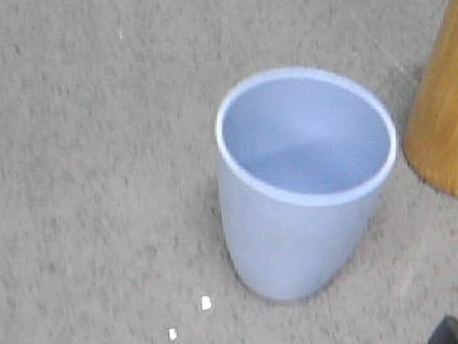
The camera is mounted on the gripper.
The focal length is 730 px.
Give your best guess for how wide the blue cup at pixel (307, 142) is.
approx. 71 mm
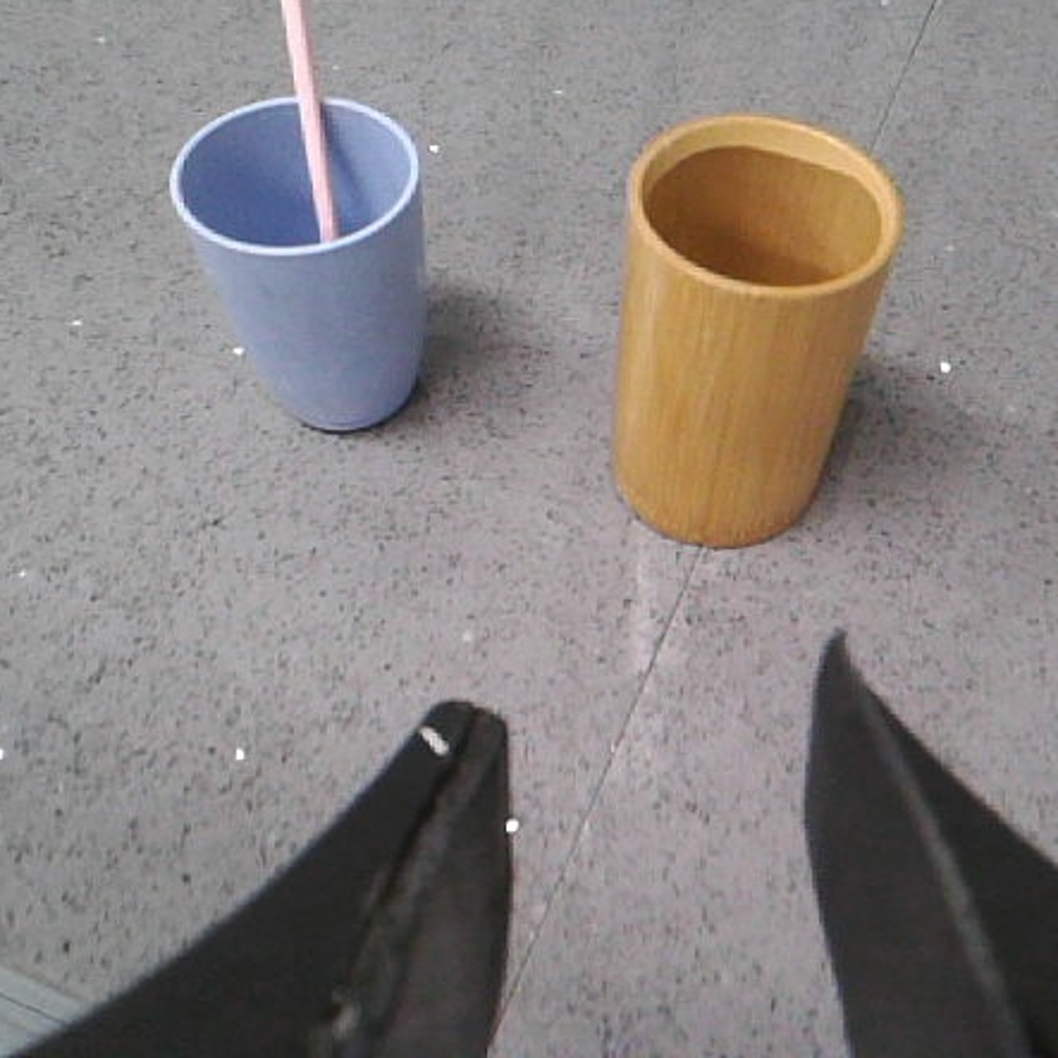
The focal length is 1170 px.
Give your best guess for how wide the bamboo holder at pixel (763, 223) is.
approx. 75 mm
